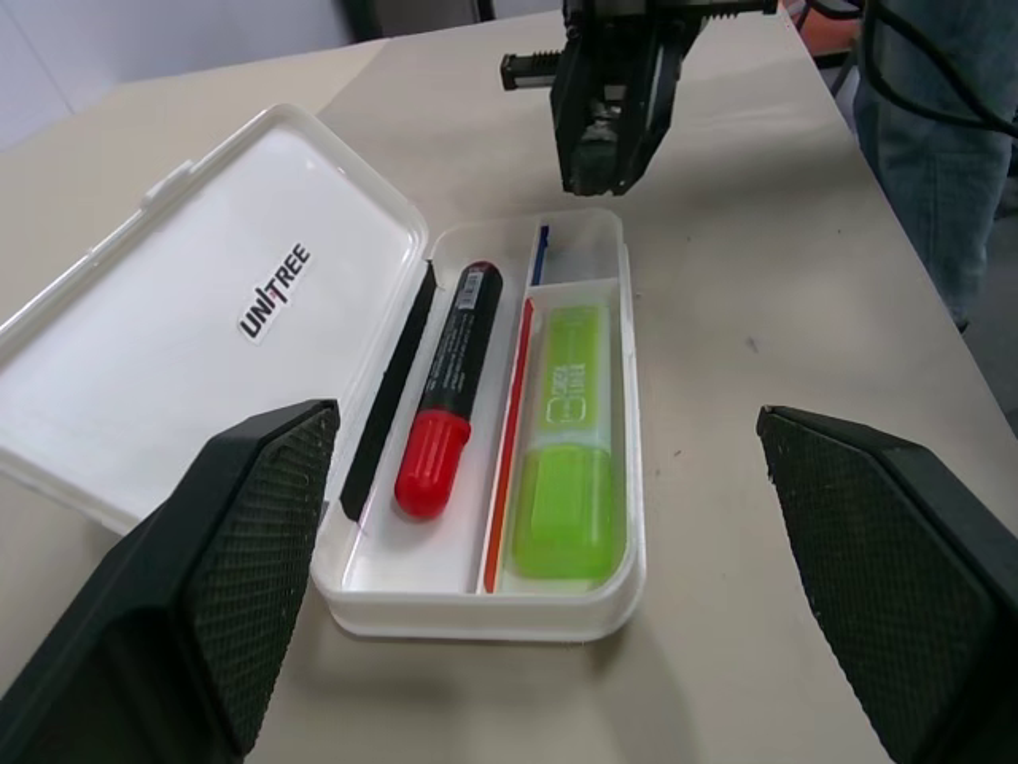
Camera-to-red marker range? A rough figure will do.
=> That's 212 mm.
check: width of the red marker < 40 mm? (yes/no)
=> Yes
